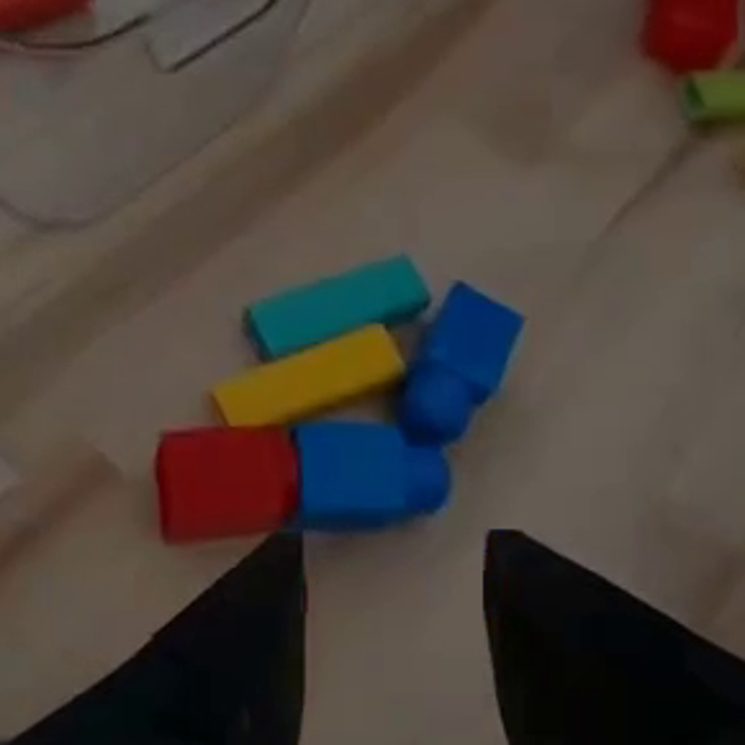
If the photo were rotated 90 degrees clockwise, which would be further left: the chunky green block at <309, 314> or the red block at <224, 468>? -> the red block
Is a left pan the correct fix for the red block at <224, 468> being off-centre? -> yes
